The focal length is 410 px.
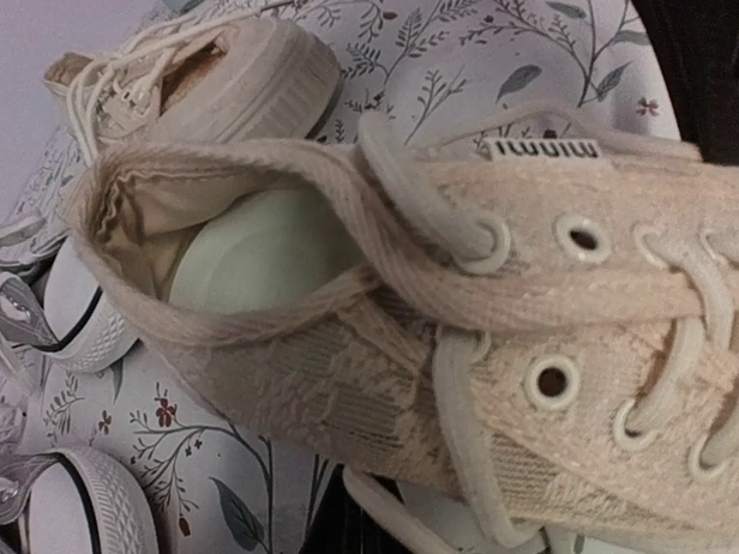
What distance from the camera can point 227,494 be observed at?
131 mm

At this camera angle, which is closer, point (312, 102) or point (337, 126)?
point (312, 102)

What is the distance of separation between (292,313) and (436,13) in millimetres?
200

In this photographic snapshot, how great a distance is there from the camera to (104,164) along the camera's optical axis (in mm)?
80

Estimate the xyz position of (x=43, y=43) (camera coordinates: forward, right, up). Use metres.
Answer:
(0.351, -0.421, 0.302)

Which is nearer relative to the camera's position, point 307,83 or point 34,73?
point 307,83

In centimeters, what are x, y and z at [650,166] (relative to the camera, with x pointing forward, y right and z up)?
(6.2, 5.3, 2.0)

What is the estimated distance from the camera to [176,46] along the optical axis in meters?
0.175

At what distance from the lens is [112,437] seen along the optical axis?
164mm

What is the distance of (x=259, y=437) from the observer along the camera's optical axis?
13.5 cm

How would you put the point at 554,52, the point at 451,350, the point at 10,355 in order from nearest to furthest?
the point at 451,350
the point at 554,52
the point at 10,355

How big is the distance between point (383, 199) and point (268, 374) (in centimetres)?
3.5

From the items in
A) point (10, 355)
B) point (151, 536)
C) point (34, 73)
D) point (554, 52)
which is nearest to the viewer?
point (151, 536)

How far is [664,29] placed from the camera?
6.2 centimetres

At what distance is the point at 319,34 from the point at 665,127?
0.650 feet

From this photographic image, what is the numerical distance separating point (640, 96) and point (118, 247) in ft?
0.604

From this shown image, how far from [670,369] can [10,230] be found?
1.058ft

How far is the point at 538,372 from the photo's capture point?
52mm

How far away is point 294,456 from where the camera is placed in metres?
0.128

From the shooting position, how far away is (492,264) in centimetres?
5.4

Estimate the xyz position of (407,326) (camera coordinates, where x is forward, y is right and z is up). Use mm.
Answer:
(59, 5, -7)

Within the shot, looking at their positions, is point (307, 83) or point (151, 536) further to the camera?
point (307, 83)

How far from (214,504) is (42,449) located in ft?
0.522
